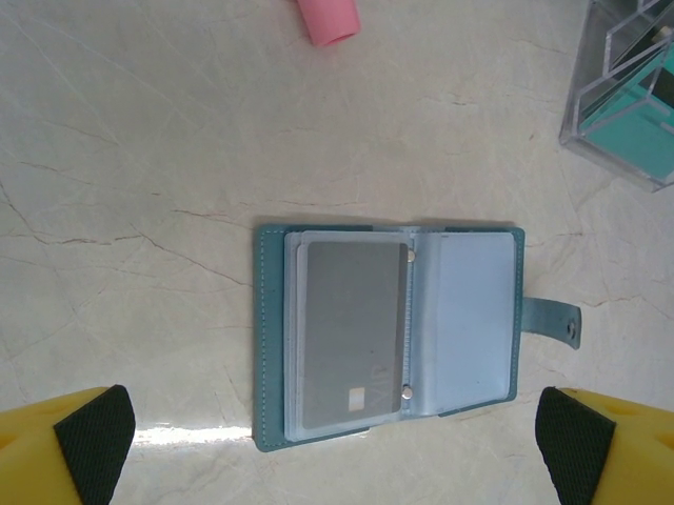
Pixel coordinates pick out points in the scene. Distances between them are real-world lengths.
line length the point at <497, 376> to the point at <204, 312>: 17 centimetres
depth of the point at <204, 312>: 18 centimetres
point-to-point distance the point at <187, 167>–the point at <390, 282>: 11 centimetres
